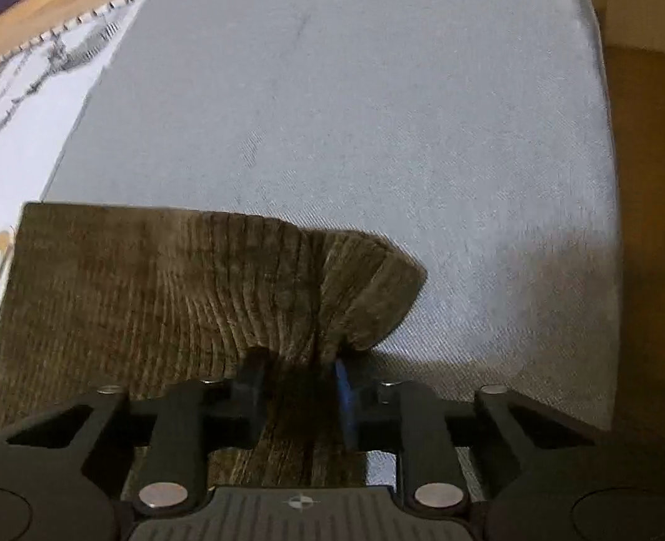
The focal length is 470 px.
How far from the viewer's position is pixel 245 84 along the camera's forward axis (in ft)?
0.794

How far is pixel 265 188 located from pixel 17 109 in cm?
37.3

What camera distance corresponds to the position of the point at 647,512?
4.8cm

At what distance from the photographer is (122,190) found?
251 mm

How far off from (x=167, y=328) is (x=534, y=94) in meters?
0.176

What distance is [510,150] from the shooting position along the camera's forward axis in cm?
17.1

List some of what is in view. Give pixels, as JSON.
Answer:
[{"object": "pants", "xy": [157, 304]}]

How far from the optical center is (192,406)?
0.085 m

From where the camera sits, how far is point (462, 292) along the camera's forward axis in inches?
6.32

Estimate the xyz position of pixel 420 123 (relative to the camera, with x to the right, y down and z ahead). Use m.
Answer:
(0.037, -0.061, 0.188)

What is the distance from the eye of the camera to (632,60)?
0.561m

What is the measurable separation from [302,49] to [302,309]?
6.17 inches

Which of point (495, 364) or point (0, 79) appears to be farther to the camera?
point (0, 79)

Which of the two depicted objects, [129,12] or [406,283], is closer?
[406,283]

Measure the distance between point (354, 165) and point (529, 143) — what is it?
0.073 meters

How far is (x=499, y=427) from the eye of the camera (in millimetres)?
77

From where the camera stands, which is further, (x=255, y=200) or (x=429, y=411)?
(x=255, y=200)

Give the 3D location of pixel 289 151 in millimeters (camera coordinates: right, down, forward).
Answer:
(-20, -54, 209)
